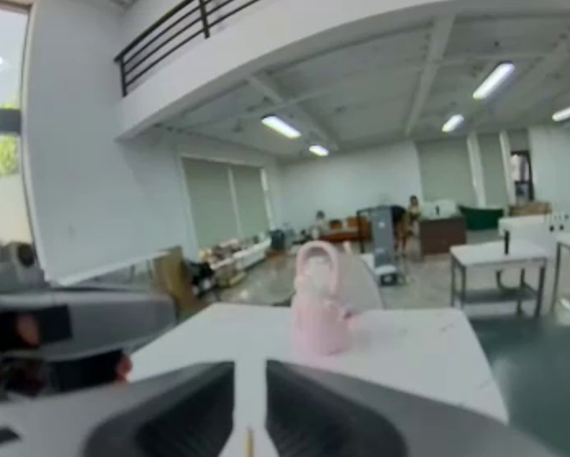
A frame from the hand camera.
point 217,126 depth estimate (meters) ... 4.15
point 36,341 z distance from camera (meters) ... 0.08
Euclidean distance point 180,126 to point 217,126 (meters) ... 0.65
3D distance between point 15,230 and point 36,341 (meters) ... 3.33
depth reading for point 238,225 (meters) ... 5.60
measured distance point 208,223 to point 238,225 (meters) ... 1.01
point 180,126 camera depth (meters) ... 3.81
